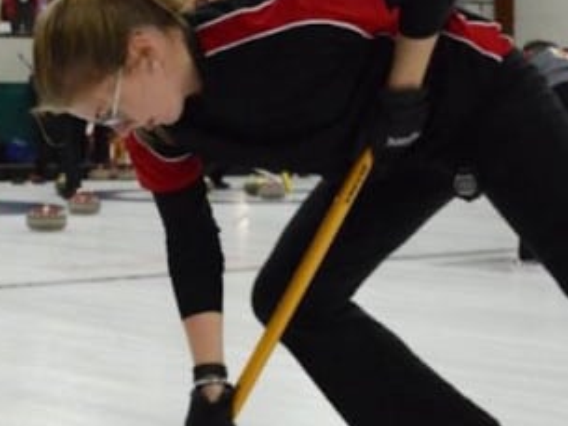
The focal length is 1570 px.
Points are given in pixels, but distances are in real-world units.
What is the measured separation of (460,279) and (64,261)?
1959mm

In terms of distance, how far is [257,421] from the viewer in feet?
12.1

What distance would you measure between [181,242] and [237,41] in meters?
0.38

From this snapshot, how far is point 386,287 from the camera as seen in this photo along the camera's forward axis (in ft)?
21.8

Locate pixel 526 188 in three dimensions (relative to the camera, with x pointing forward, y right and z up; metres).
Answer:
(2.55, 0.38, 0.04)

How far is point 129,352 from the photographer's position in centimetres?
473

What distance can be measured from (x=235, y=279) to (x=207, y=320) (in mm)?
4560

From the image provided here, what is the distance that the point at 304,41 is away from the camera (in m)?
2.39

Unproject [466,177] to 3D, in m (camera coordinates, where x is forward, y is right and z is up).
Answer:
(2.69, 0.30, 0.06)

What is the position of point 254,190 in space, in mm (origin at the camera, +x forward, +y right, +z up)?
(13441, -259, 191)

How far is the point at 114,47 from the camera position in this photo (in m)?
2.25

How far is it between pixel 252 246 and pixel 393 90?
6204 millimetres

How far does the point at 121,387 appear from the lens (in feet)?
13.5

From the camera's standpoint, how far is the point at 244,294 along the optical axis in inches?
259

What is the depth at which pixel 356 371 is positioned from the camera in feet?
9.49

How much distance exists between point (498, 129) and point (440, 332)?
2740mm

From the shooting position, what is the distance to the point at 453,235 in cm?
962
